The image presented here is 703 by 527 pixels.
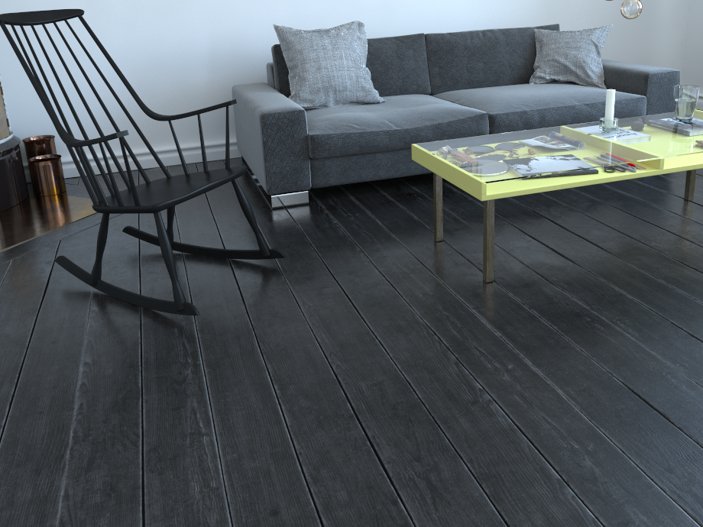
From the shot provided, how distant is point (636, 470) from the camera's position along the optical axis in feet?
5.03

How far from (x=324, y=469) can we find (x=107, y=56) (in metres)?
1.84

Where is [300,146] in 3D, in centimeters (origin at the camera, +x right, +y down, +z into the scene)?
(-24, -56, 318)

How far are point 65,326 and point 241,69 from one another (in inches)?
91.4

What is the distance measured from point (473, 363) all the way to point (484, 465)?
41cm

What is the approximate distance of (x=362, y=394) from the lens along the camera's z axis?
1.83 m

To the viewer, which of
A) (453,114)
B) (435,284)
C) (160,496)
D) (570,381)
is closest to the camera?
(160,496)

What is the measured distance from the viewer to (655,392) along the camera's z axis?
5.85 feet

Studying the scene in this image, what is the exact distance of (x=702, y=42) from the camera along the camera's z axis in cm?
479

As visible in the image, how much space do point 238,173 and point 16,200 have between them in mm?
1730

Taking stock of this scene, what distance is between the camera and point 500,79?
413 cm

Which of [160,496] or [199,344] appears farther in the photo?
[199,344]

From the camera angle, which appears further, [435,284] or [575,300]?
[435,284]

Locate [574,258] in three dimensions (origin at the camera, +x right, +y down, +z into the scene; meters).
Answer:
(0.84, -0.02, 2.57)

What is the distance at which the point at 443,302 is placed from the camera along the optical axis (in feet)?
7.51

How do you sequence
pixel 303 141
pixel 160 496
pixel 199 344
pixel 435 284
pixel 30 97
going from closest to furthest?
pixel 160 496
pixel 199 344
pixel 435 284
pixel 303 141
pixel 30 97

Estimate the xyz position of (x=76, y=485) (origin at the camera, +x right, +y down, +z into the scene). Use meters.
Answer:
(-0.62, 0.49, 1.56)

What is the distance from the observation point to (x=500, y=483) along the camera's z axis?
1513 mm

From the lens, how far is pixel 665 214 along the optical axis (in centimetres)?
296

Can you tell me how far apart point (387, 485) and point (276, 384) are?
49cm

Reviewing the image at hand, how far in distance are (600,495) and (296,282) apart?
1.31m

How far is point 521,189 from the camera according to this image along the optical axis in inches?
87.8

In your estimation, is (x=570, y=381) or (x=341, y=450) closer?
(x=341, y=450)
